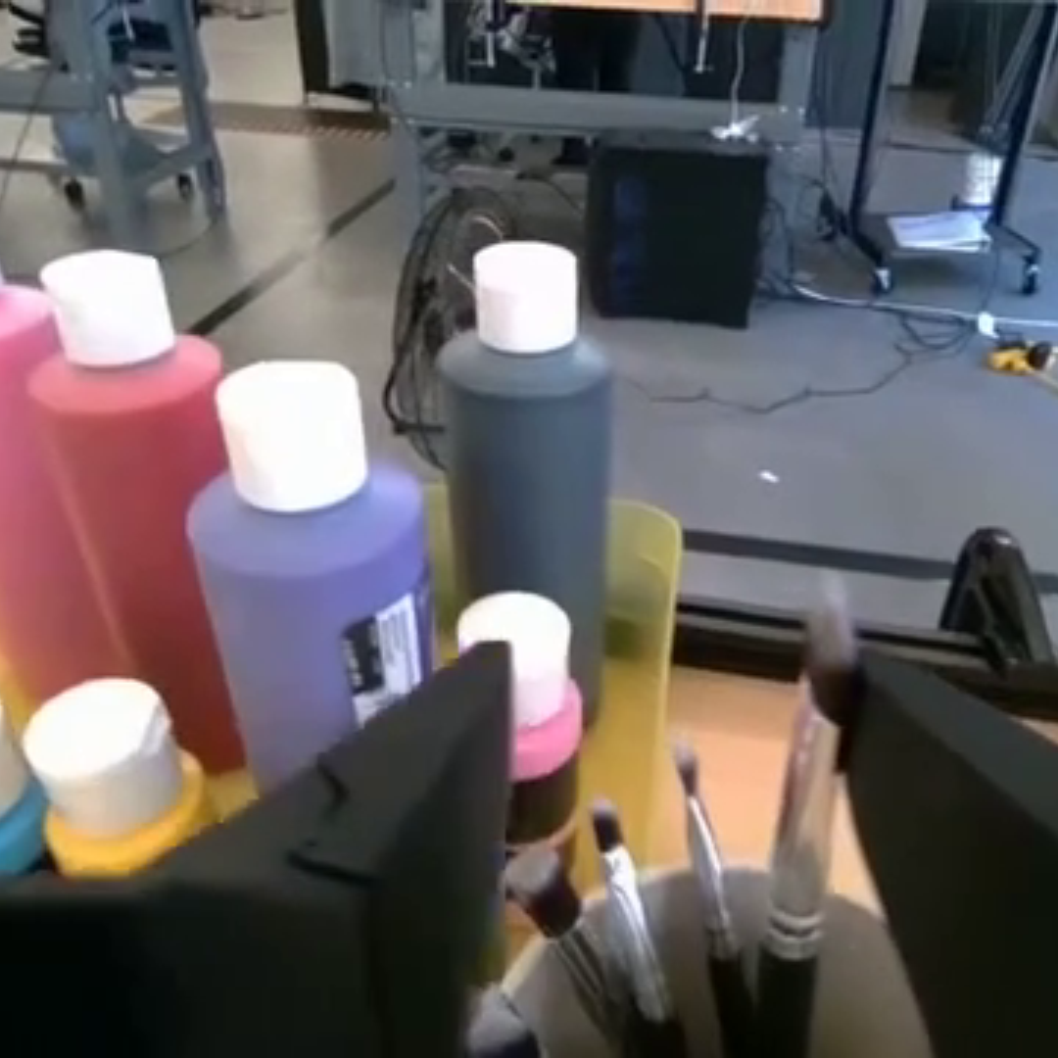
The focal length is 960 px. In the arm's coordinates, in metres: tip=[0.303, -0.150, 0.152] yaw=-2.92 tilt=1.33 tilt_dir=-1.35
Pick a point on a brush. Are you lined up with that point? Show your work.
Brush: at (706, 862)
Spot straight below the gripper: (664, 1013)
Error right in the image ≈ 0.008 m
Error up in the image ≈ 0.020 m
Image right, in the arm's axes = (cos(yaw), sin(yaw)) = (cos(-2.92), sin(-2.92)) = (-0.976, -0.220)
Image up, in the arm's axes = (-sin(yaw), cos(yaw)) = (0.220, -0.976)
Move = error right · image right + error up · image up = 0.008 · (-0.976, -0.220) + 0.020 · (0.220, -0.976) = (-0.003, -0.021) m
Goal = tip + move = (0.303, -0.150) + (-0.003, -0.021) = (0.300, -0.171) m
Distance to move = √((-0.003)² + (-0.021)²) = 0.021 m
Lined up (within 0.02 m)? 0.021 ≥ 0.02, so no
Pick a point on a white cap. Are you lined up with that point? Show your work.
White cap: at (289, 407)
Spot straight below the gripper: (664, 1013)
Error right in the image ≈ -0.070 m
Error up in the image ≈ 0.088 m
Image right, in the arm's axes = (cos(yaw), sin(yaw)) = (cos(-2.92), sin(-2.92)) = (-0.976, -0.220)
Image up, in the arm's axes = (-sin(yaw), cos(yaw)) = (0.220, -0.976)
Move = error right · image right + error up · image up = -0.070 · (-0.976, -0.220) + 0.088 · (0.220, -0.976) = (0.088, -0.070) m
Goal = tip + move = (0.303, -0.150) + (0.088, -0.070) = (0.391, -0.220) m
Distance to move = √(0.088² + (-0.070)²) = 0.112 m
Lined up (within 0.02 m)? 0.112 ≥ 0.02, so no
